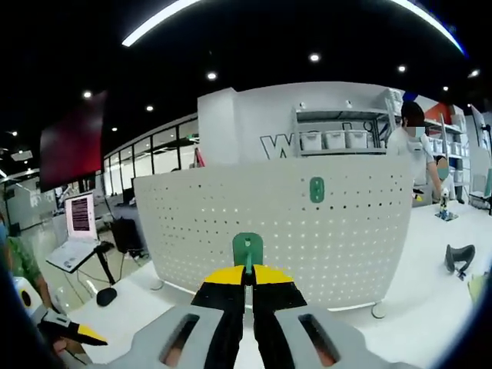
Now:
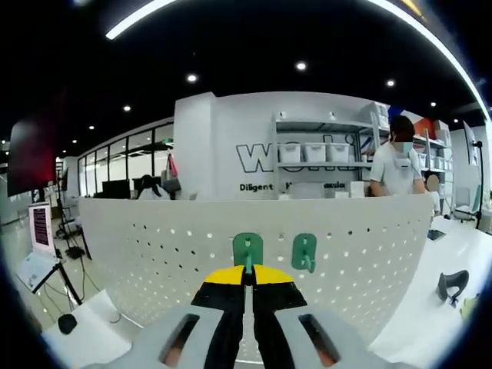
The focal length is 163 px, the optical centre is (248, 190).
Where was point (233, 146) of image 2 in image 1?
[257, 138]
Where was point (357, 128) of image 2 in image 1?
[374, 115]
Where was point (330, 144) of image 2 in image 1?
[348, 132]
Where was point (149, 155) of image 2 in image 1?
[174, 151]
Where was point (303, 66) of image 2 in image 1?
[316, 57]
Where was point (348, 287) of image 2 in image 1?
[352, 222]
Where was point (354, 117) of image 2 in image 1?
[371, 104]
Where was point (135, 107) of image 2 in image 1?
[158, 106]
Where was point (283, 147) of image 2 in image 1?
[305, 136]
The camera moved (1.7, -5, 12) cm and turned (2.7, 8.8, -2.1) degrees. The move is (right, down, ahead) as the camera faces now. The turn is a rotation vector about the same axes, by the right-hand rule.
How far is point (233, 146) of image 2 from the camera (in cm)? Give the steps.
Match in image 1: (257, 138)
Lens distortion: small
With the camera's turn undone = (257, 138) rotated by (-2.7, -8.8, 2.1) degrees = (234, 146)
Parallax in x = 234 − 233 = 1 px, too small to triangulate
Depth by eye ≈ 260.8 cm
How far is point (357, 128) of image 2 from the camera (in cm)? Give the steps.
Match in image 1: (374, 115)
Lens distortion: too large to triangulate
Depth by eye ≈ 197.4 cm
